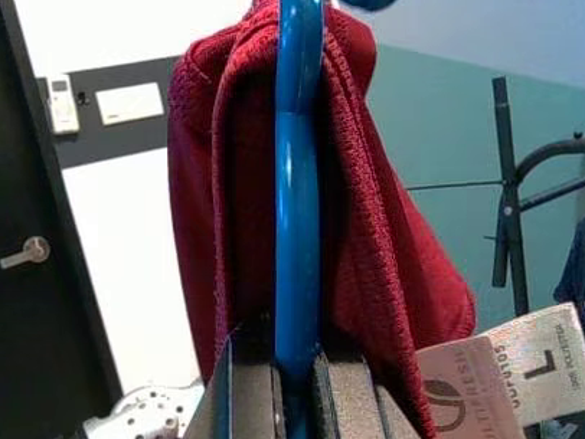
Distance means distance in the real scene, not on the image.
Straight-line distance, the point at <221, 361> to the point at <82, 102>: 1.277 m.
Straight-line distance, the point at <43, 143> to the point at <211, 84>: 1.109 m.
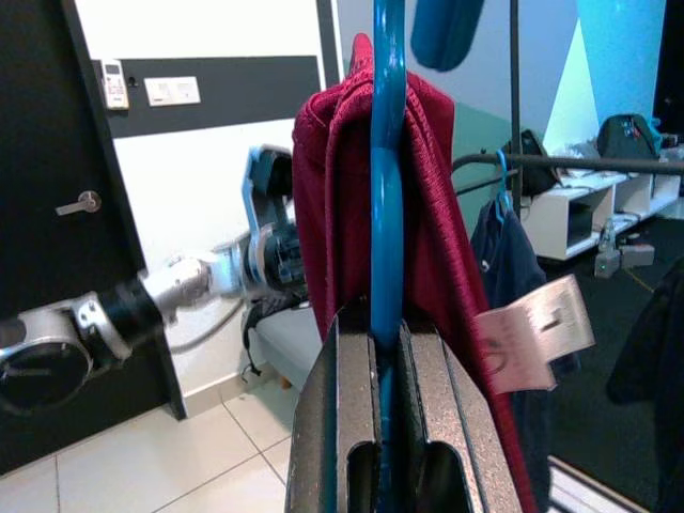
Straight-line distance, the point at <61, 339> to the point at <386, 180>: 0.338 m.
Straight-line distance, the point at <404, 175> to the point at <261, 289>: 0.295 m.
